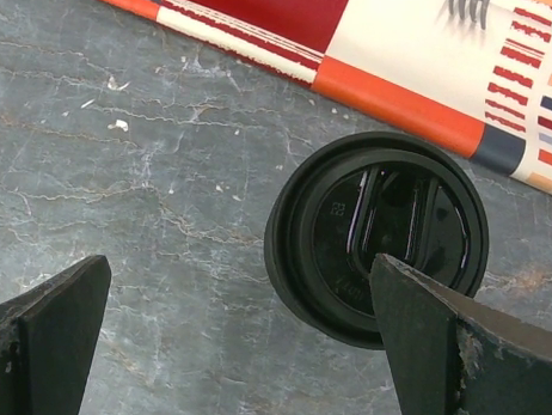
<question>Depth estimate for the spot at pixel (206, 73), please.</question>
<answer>261 millimetres</answer>
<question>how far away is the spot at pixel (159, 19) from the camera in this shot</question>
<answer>250 millimetres</answer>
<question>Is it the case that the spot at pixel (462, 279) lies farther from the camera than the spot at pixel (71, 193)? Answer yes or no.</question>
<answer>no</answer>
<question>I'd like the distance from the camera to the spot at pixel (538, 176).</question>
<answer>250 millimetres</answer>
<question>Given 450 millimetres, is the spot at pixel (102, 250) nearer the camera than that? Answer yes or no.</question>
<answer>yes</answer>
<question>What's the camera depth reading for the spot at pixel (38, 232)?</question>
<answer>235 millimetres</answer>
